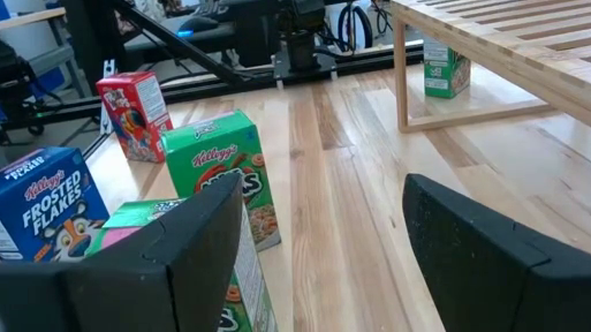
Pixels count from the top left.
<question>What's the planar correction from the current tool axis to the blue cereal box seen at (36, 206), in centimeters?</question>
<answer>In the gripper's frame, pointing the fingers straight at the blue cereal box seen at (36, 206) calls for a shift of 20.3 centimeters to the left and 9.8 centimeters down.</answer>
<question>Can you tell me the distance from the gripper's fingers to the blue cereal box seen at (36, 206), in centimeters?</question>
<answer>The separation between the fingertips and the blue cereal box seen at (36, 206) measures 26.7 centimeters.</answer>
